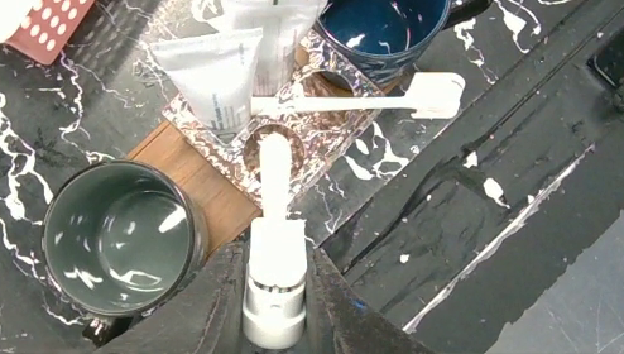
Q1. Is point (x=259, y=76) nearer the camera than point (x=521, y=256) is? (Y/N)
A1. Y

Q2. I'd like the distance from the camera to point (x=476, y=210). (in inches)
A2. 17.4

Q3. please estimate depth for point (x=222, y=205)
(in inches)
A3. 15.8

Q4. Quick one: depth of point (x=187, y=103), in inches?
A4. 11.8

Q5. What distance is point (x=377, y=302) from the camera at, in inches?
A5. 16.9

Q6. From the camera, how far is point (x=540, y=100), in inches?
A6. 18.0

